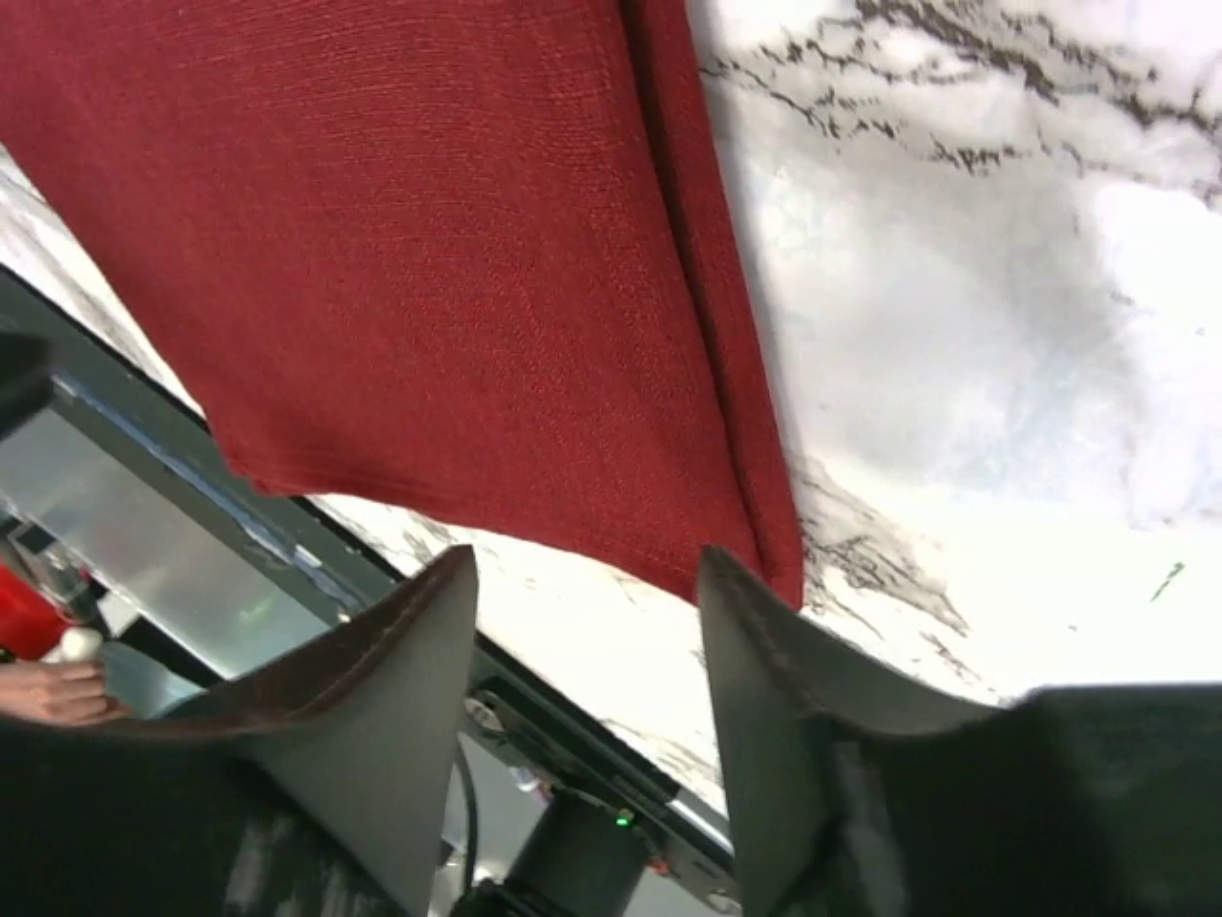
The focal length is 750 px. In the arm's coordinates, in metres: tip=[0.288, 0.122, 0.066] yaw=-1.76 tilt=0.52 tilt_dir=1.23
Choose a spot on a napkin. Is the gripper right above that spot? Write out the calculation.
Napkin: at (422, 251)
Going straight down, the gripper lands at: (683, 425)
Offset right in the image ≈ -0.074 m
Offset up in the image ≈ 0.025 m
Image right, in the arm's axes = (cos(yaw), sin(yaw)) = (cos(-1.76), sin(-1.76)) = (-0.188, -0.982)
Image up, in the arm's axes = (-sin(yaw), cos(yaw)) = (0.982, -0.188)
Move = offset right × image right + offset up × image up = -0.074 × (-0.188, -0.982) + 0.025 × (0.982, -0.188) = (0.038, 0.068) m
Goal = tip + move = (0.288, 0.122) + (0.038, 0.068) = (0.326, 0.190) m
Length of the move = √(0.038² + 0.068²) = 0.078 m
Lined up (within 0.02 m)? 0.078 ≥ 0.02, so no
